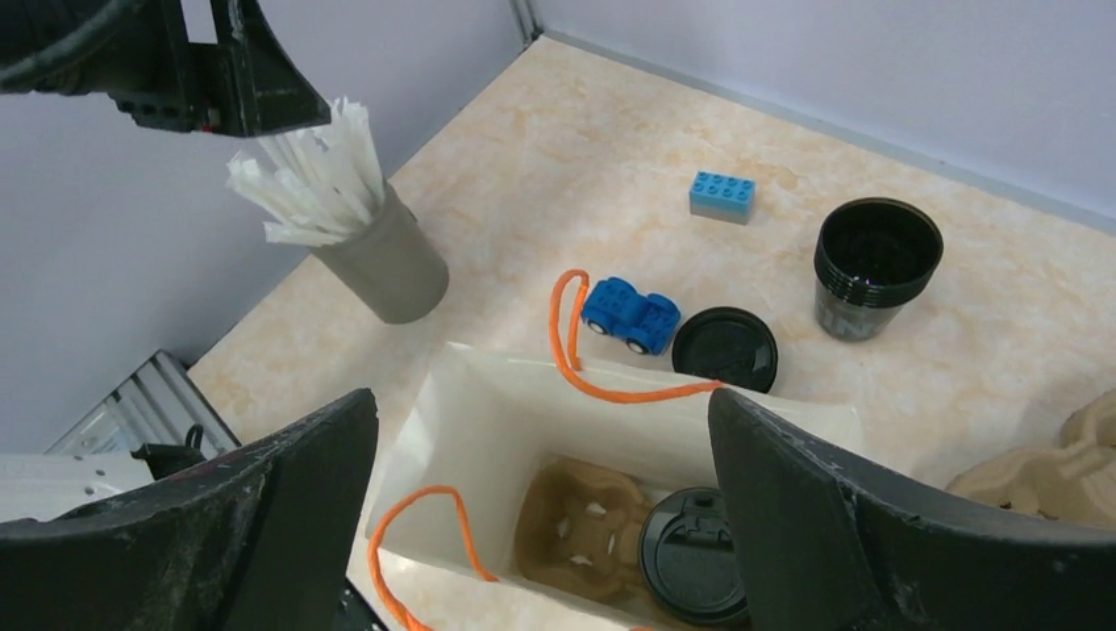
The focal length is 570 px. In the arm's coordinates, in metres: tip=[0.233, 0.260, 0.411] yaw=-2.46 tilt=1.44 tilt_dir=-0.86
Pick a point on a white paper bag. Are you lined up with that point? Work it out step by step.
White paper bag: pixel (502, 417)
Spot straight below the gripper: (643, 572)
Gap right in the image ≈ -0.084 m
Gap up in the image ≈ 0.093 m
Image right, in the arm's axes = (cos(yaw), sin(yaw)) = (cos(-2.46), sin(-2.46)) = (-0.777, -0.630)
Image up, in the arm's axes = (-sin(yaw), cos(yaw)) = (0.630, -0.777)
Move = gap right × image right + gap up × image up = -0.084 × (-0.777, -0.630) + 0.093 × (0.630, -0.777) = (0.124, -0.019) m
Target = tip + move = (0.233, 0.260) + (0.124, -0.019) = (0.357, 0.241) m
Length of the move = √(0.124² + (-0.019)²) = 0.125 m
Lined up (within 0.02 m)? 0.125 ≥ 0.02, so no
